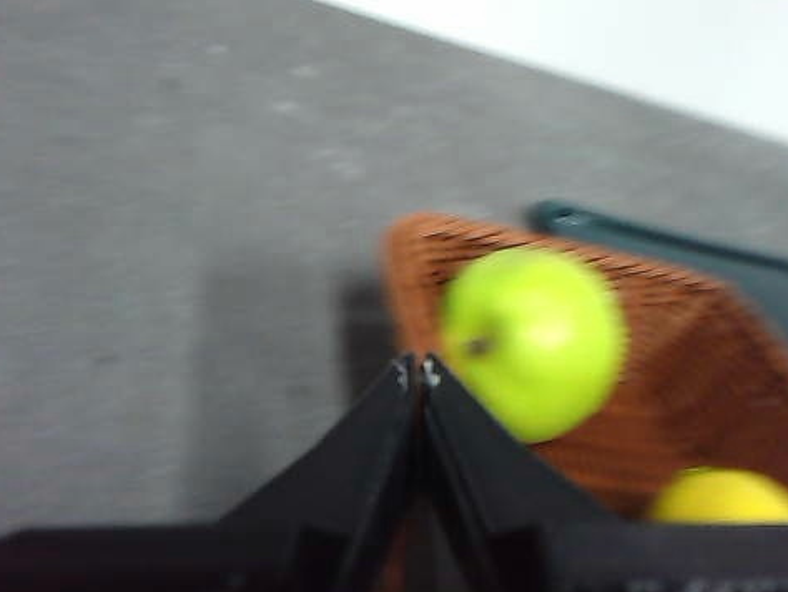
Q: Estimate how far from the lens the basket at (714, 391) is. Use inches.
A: approx. 14.0 inches
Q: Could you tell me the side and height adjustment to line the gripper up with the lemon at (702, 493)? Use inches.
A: 3.7 inches right / 3.9 inches down
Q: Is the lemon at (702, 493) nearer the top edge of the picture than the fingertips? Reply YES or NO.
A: NO
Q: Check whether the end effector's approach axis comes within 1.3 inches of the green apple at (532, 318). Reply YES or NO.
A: NO
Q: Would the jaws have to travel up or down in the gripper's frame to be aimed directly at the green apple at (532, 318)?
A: down
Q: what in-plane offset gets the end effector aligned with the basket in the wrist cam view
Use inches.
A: 5.4 inches right / 4.9 inches down
